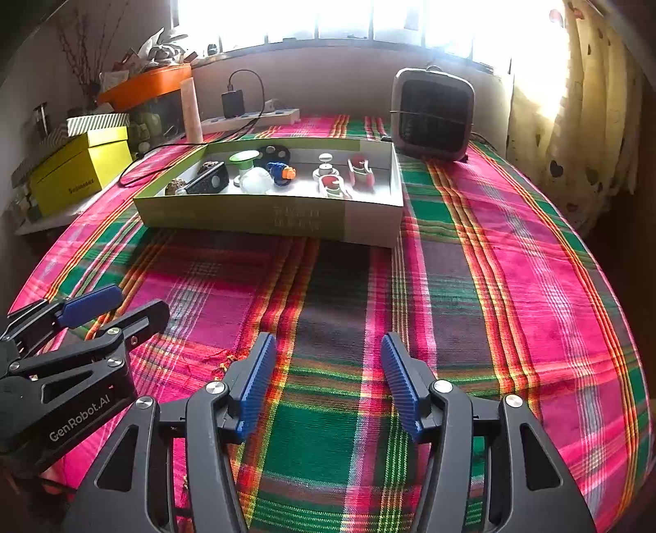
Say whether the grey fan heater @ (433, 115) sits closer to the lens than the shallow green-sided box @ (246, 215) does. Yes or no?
No.
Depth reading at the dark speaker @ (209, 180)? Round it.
0.22 m.
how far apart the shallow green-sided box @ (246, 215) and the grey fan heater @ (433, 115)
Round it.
0.28 m.
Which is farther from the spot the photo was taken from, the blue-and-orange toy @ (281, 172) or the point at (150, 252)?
The blue-and-orange toy @ (281, 172).
